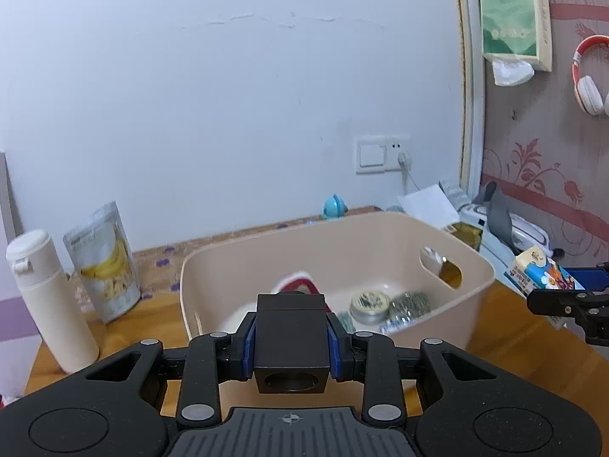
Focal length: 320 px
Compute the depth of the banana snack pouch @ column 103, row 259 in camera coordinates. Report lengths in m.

0.410 m

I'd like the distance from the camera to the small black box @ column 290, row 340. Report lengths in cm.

12.3 cm

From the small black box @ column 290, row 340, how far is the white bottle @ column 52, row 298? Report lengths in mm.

312 mm

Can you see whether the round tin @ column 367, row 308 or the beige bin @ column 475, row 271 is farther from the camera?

the round tin

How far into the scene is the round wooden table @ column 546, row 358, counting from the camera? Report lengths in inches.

11.3 in

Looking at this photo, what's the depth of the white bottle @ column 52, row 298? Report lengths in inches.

11.0 in

